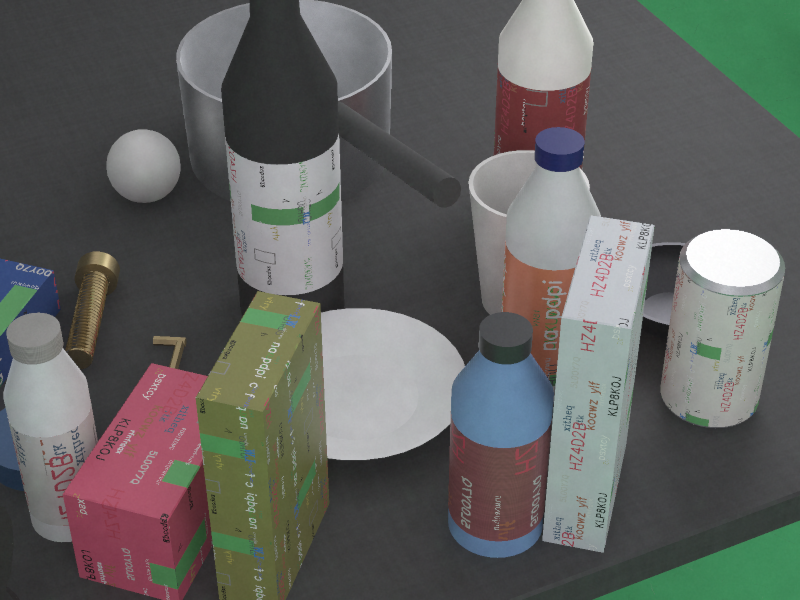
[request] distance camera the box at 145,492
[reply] 88.6 centimetres.
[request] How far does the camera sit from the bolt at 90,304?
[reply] 109.4 centimetres.
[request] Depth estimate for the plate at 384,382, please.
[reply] 106.0 centimetres.
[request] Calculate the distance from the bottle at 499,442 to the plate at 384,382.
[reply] 19.2 centimetres.
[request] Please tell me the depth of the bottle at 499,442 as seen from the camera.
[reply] 88.2 centimetres.
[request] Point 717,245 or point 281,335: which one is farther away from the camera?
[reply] Point 717,245.
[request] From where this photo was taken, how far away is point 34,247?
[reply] 118.3 centimetres.
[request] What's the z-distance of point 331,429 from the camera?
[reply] 102.5 centimetres.
